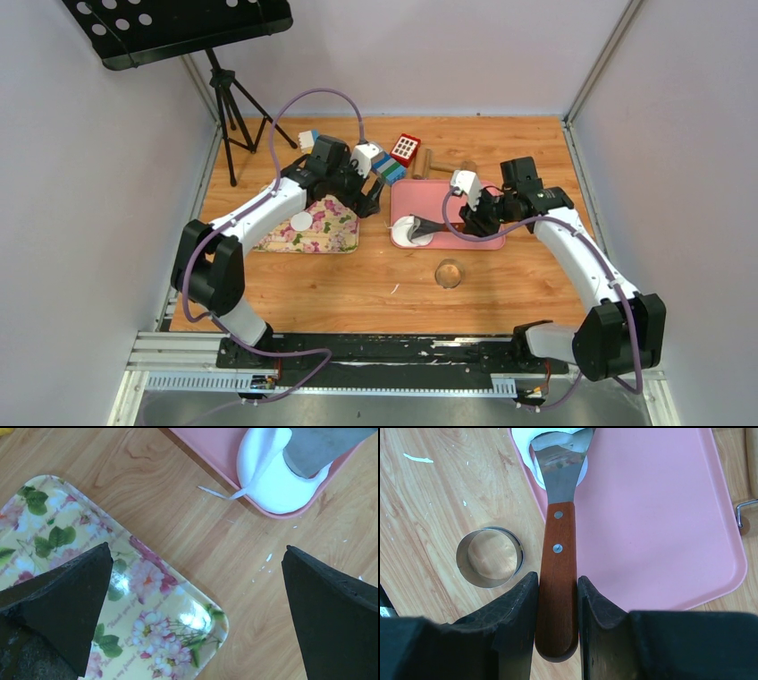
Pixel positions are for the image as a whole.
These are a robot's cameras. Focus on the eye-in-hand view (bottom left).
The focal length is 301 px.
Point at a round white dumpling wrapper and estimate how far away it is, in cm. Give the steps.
Location: (271, 472)
Edge pixels: (238, 449), (309, 500)
Apparent size = √((309 − 238)² + (500 − 449)²) = 87 px
Actual size ≈ 7.8 cm
Depth = focal length × actual size ÷ apparent size = 301 × 7.8 ÷ 87 = 27.0 cm
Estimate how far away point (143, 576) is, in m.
0.265
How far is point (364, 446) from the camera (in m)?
0.291
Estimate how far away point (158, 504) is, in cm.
26.7
